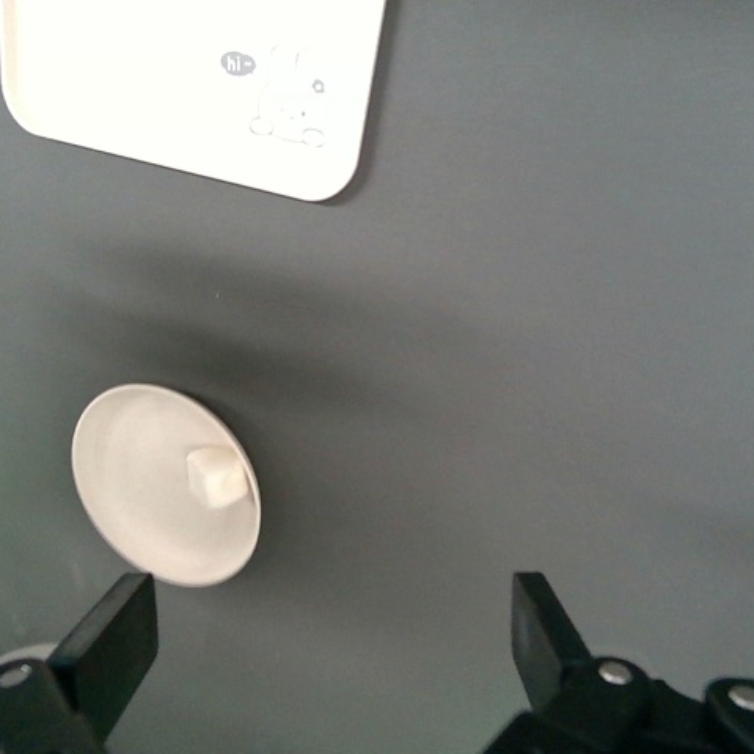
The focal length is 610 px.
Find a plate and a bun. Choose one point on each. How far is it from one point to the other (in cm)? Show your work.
Plate: at (139, 487), depth ≈ 58.4 cm
Bun: at (214, 475), depth ≈ 54.2 cm
Difference in the image plane ≈ 8.5 cm
Depth difference = 58.4 - 54.2 = 4.2 cm
Distance = √(difference in the image plane² + depth difference²) = √(8.5² + 4.2²) = 9.5 cm
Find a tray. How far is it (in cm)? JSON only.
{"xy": [154, 79], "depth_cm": 44.9}
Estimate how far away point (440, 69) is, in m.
0.39
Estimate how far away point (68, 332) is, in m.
0.56
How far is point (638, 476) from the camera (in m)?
0.43
